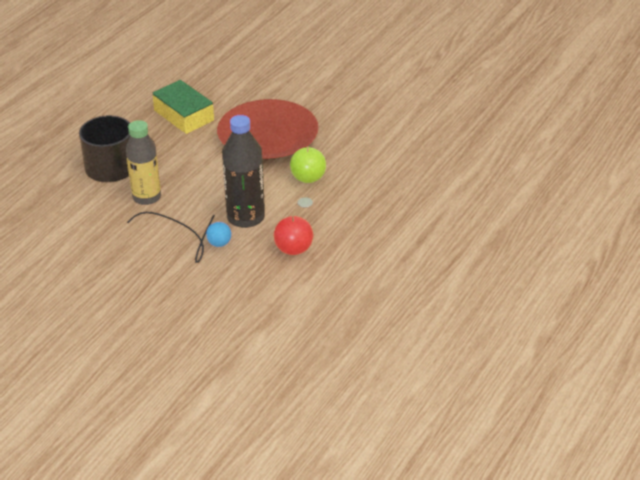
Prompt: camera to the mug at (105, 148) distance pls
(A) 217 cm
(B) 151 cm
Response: (A) 217 cm

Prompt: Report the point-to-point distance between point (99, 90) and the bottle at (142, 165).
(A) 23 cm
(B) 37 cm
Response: (B) 37 cm

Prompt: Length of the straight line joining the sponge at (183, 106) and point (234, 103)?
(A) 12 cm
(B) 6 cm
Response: (A) 12 cm

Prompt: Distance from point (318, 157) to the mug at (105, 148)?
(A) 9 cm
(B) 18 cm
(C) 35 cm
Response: (C) 35 cm

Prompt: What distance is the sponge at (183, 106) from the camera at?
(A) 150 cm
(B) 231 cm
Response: (B) 231 cm

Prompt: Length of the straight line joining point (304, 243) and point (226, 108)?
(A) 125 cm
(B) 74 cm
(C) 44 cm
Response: (C) 44 cm

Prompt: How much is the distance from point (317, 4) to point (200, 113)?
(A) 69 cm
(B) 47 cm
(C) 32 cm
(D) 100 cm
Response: (B) 47 cm

